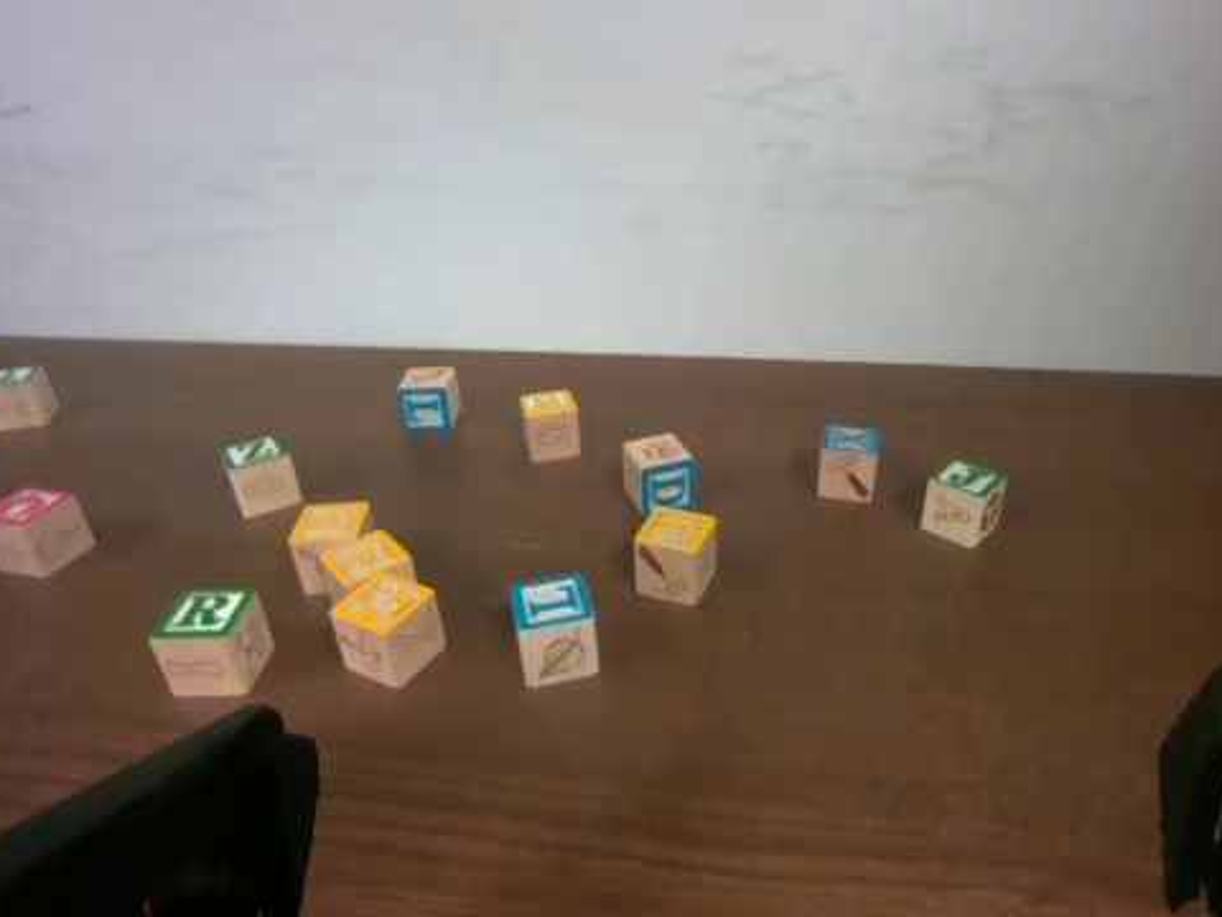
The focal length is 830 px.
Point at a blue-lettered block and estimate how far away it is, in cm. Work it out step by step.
Location: (553, 607)
Endpoints: (548, 579), (564, 680)
Size in the image = sqrt((564 - 548)**2 + (680 - 579)**2) = 102 px
Real size ~ 4.2 cm
Depth = focal length * real size / size in the image = 830 * 4.2 / 102 = 34.2 cm
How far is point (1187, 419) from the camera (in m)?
0.56
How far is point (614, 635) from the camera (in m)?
0.37
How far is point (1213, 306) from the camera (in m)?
0.59
